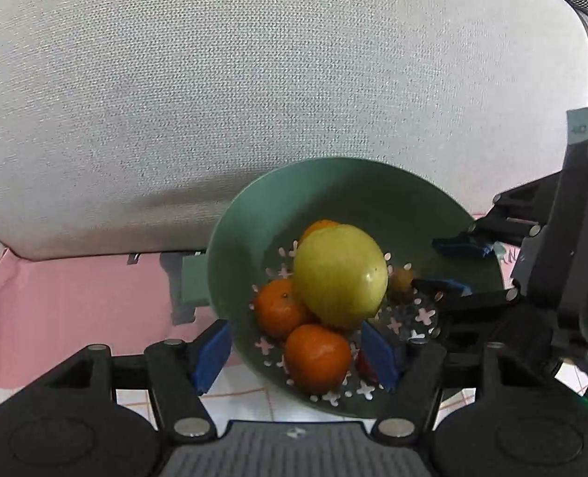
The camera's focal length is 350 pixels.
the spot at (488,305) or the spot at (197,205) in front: the spot at (488,305)
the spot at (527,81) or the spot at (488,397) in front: the spot at (488,397)
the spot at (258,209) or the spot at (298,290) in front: the spot at (298,290)
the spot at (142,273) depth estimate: 29.0 cm
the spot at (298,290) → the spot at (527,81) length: 34.0 cm
